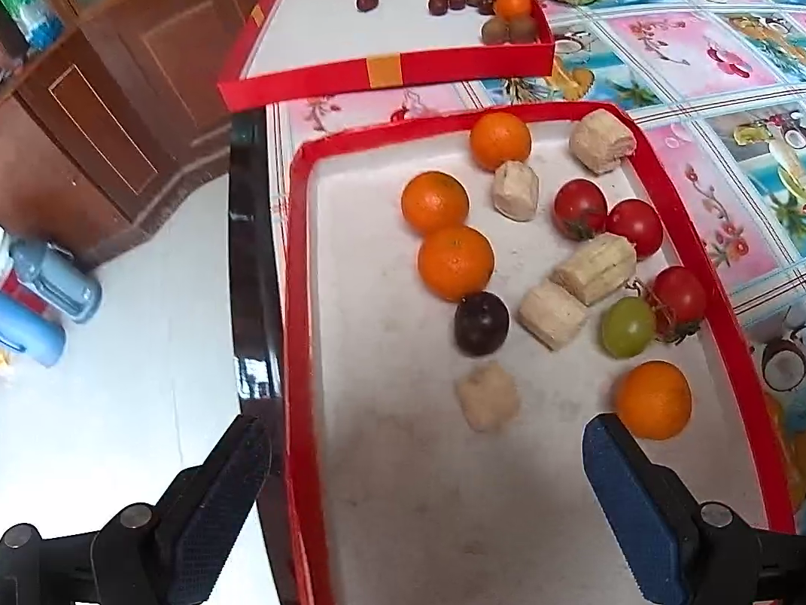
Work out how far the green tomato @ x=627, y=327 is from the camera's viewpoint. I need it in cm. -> 20 centimetres
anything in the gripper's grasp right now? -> No, jaws are open and empty
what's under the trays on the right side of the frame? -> It's a patterned tablecloth with pink and blue printed squares.
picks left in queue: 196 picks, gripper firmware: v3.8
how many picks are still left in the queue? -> There are 196 picks left in the queue.
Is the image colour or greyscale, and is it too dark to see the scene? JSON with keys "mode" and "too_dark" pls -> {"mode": "colour", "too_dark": false}
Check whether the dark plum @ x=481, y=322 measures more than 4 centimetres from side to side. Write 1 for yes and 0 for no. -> 0
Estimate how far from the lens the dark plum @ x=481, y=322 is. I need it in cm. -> 20 centimetres
